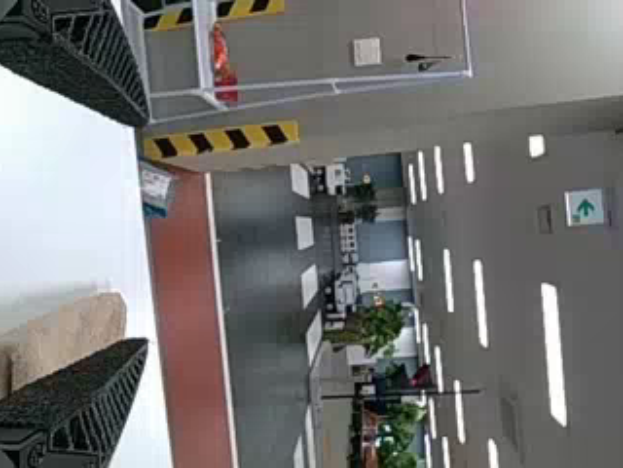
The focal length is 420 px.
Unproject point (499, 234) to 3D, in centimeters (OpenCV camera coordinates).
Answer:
(227.8, 1.2, 507.8)

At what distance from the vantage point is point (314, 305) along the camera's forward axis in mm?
7724

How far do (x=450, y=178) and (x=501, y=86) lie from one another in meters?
5.52

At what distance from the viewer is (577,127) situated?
2.42m

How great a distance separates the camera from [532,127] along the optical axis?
2333 mm

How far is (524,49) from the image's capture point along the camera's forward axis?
1876 mm

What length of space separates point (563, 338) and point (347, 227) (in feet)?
19.09

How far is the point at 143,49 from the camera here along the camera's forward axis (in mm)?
2075

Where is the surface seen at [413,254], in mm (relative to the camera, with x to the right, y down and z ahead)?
(2090, 419, 8612)

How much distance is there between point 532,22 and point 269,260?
3.47 m

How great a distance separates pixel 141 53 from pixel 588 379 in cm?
378.7

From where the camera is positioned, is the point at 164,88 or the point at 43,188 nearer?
the point at 43,188

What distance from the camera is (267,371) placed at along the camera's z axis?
422.6 cm

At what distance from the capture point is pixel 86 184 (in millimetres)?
428

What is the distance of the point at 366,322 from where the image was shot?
342.83 inches

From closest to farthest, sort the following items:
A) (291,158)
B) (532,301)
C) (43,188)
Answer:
(43,188) < (291,158) < (532,301)

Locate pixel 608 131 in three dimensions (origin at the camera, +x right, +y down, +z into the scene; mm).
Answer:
(1916, -660, 2674)

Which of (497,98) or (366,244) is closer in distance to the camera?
(497,98)

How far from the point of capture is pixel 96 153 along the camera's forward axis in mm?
449

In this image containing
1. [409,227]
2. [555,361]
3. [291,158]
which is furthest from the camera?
[409,227]

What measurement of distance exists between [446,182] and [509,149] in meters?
2.83

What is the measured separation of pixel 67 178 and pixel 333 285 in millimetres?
8960

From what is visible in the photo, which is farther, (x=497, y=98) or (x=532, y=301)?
(x=532, y=301)
